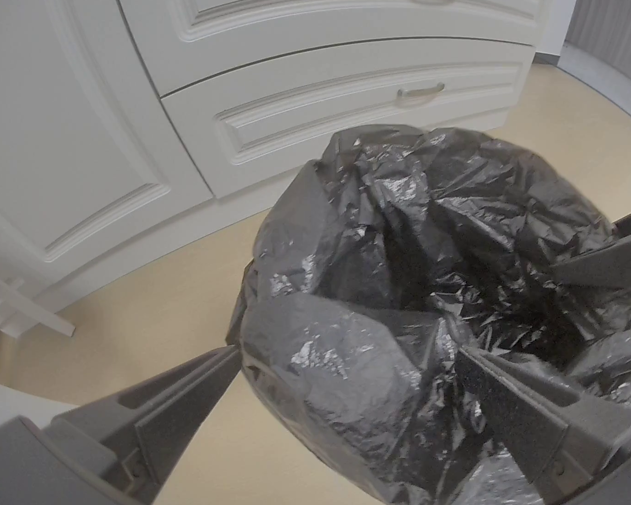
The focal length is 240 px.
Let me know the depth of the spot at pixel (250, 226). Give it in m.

0.450 m

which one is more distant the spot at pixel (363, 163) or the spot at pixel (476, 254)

the spot at pixel (476, 254)

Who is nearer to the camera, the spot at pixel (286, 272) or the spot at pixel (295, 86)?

the spot at pixel (286, 272)

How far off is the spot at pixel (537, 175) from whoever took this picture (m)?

0.118 m

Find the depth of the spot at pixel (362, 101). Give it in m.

0.335 m

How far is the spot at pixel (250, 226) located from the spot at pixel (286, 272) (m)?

0.367 m

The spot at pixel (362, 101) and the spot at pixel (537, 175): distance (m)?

0.302 m

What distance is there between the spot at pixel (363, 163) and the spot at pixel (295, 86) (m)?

0.244 m

